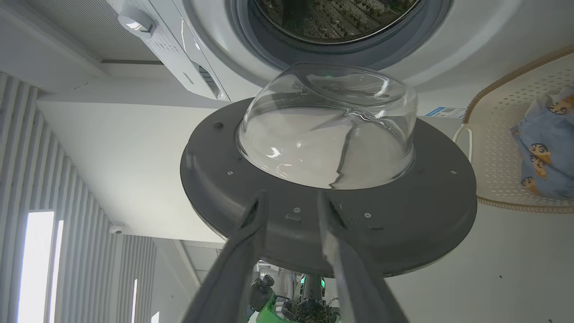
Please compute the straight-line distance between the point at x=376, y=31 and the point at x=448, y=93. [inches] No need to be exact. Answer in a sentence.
Measured point to point, the point at x=376, y=31 and the point at x=448, y=93 are 9 inches apart.
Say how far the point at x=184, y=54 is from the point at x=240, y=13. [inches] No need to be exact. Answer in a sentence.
As the crow flies, the point at x=184, y=54 to the point at x=240, y=13 is 6 inches.
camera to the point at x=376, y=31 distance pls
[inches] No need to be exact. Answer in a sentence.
The camera's distance to the point at x=376, y=31 comes out to 17 inches.
